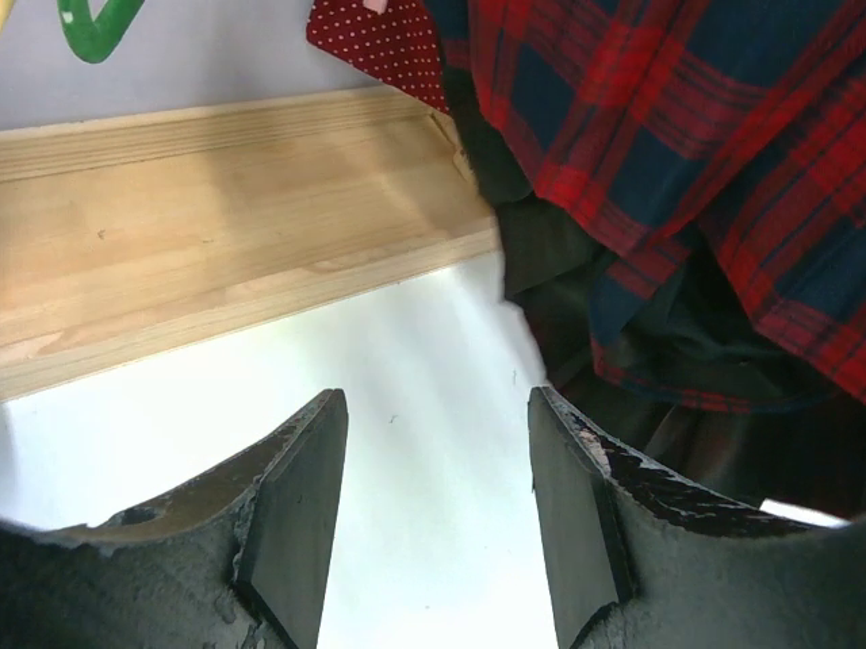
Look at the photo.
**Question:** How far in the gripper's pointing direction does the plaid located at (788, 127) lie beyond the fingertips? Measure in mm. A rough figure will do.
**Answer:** 147 millimeters.

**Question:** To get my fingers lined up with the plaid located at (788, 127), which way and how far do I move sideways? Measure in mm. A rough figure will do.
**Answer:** Probably 154 millimeters right.

